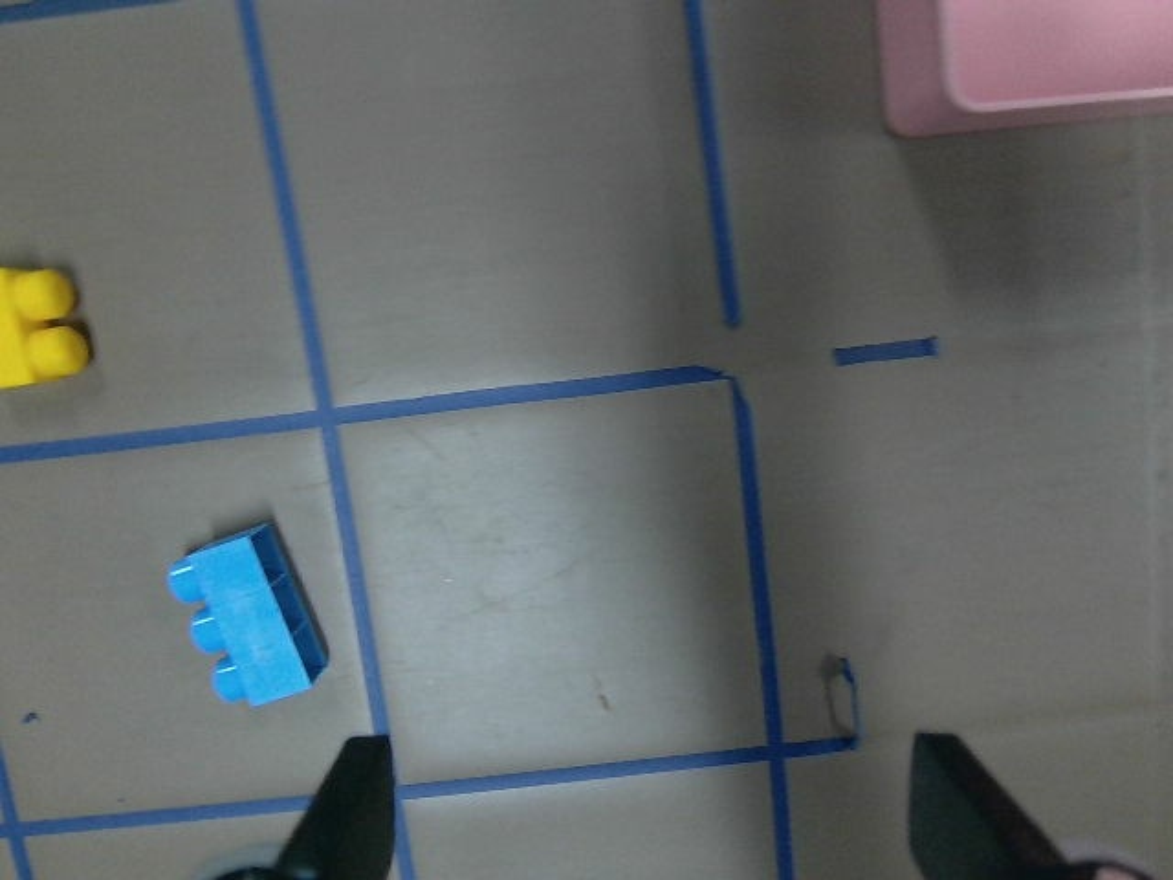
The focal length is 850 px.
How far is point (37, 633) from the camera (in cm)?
51.2
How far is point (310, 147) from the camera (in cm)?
47.1
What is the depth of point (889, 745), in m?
0.528
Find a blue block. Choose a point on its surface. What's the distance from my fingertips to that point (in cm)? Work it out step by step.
Where the fingertips would meet: pixel (657, 748), depth ≈ 16.0 cm
Blue block: pixel (253, 622), depth ≈ 48.0 cm
Forward = object depth − fingertip depth = 48.0 − 16.0 = 32.0 cm
Right of the fingertips ≈ -20.3 cm
Down from the fingertips ≈ 4.3 cm
Straight-line distance = √(forward² + right² + down²) = √(32.0² + (-20.3)² + 4.3²) = 38.1 cm
